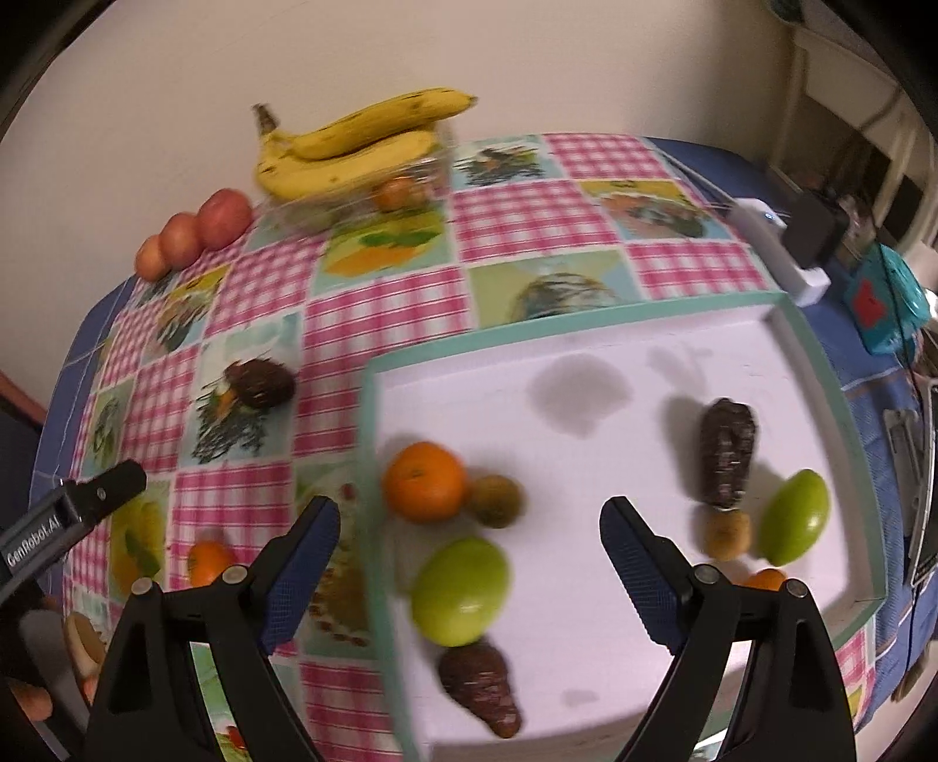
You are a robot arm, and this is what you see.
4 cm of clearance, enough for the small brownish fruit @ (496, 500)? Yep
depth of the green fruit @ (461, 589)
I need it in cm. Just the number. 12.4
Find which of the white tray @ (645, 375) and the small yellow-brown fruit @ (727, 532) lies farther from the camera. white tray
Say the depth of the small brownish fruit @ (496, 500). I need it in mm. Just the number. 152
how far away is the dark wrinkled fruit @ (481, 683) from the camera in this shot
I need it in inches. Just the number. 4.3
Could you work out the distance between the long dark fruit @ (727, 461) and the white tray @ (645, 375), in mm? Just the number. 71
